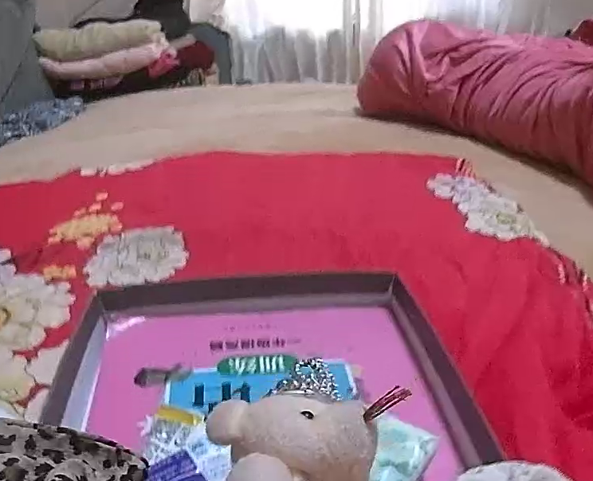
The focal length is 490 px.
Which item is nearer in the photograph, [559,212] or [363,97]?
[559,212]

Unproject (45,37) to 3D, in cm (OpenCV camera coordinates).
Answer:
(-96.8, -89.2, 169.9)

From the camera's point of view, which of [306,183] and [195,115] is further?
[195,115]

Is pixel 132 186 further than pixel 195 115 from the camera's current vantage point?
No

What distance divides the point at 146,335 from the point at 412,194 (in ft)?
1.297

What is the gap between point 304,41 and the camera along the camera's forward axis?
2691 millimetres

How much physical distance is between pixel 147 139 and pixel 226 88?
2.596 feet

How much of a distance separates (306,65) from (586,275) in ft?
8.442

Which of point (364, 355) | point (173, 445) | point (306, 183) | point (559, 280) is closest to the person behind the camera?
point (173, 445)

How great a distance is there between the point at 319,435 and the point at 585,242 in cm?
54.6

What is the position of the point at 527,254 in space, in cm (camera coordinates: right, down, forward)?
(23.2, 0.3, 46.3)

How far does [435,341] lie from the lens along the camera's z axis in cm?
28.9

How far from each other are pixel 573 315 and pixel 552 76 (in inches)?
25.57

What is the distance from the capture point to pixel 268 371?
11.74 inches

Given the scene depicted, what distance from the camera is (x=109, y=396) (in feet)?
0.897

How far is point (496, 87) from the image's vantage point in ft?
3.002

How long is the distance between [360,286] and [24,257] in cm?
37.3

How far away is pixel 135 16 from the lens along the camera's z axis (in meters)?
2.445

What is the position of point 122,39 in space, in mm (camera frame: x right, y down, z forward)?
(-657, -841, 1767)

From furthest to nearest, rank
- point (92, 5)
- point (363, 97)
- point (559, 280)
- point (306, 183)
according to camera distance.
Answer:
point (92, 5) > point (363, 97) > point (306, 183) > point (559, 280)

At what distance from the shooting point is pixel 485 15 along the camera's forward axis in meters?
2.683

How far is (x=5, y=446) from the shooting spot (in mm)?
124

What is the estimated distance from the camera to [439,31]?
1067 mm
